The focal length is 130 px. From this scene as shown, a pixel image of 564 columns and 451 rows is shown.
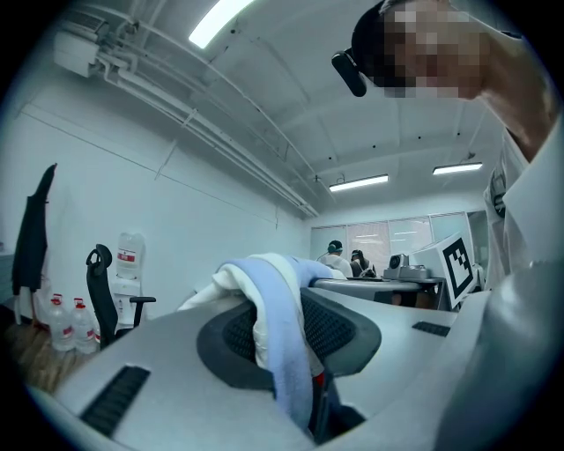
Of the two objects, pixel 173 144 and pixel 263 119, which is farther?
pixel 263 119

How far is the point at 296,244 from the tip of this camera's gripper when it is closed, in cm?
358.2

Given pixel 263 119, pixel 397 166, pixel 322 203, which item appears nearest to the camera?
pixel 263 119

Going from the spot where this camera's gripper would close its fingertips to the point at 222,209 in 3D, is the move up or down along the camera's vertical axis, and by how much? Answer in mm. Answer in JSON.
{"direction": "up", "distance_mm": 287}

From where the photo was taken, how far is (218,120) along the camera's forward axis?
1769 millimetres

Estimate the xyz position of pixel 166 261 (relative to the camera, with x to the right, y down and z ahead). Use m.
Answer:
(-1.349, 0.432, 1.236)

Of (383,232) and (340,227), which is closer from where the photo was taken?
(383,232)

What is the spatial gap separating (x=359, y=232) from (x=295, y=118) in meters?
2.85

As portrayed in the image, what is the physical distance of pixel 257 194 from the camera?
2.63 metres

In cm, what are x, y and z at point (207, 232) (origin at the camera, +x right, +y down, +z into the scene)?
(-105.1, 12.2, 171.7)

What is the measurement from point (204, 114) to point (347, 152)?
287.0 centimetres

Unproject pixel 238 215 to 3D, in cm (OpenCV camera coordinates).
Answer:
(-75.1, -15.2, 219.1)

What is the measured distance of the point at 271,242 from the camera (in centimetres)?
282.1

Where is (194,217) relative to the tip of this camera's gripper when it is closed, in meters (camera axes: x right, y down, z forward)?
(-1.179, -0.149, 1.468)

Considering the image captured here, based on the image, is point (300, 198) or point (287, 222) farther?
point (287, 222)

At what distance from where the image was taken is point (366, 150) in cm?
239.5

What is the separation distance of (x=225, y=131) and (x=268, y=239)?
2.18 meters

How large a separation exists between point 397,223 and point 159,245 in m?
4.33

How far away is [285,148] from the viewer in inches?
105.10

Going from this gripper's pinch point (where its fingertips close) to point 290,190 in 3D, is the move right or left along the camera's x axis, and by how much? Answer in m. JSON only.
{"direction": "right", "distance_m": 0.149}

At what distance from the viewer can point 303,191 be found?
12.355 ft

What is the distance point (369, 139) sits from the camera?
2.13 metres

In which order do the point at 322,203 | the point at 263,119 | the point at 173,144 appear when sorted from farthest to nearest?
the point at 322,203, the point at 263,119, the point at 173,144

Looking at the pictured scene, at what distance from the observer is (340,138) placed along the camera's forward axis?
7.455ft

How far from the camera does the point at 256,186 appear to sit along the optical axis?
8.544ft

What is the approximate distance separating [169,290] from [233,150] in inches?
78.03

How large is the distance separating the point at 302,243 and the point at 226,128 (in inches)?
128.09
